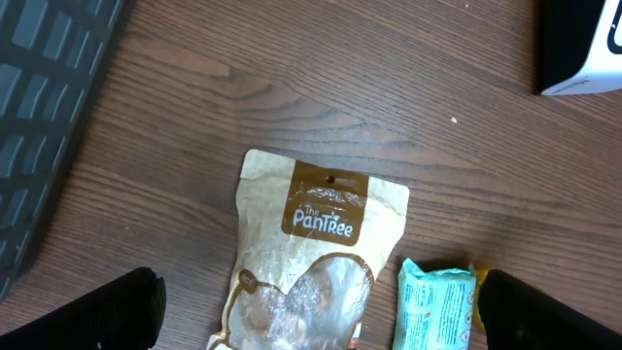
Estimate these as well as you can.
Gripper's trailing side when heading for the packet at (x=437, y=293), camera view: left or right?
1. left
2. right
1.
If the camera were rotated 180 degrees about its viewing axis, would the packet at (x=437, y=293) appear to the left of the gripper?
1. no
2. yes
2.
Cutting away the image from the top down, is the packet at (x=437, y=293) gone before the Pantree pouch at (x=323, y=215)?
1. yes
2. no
2.
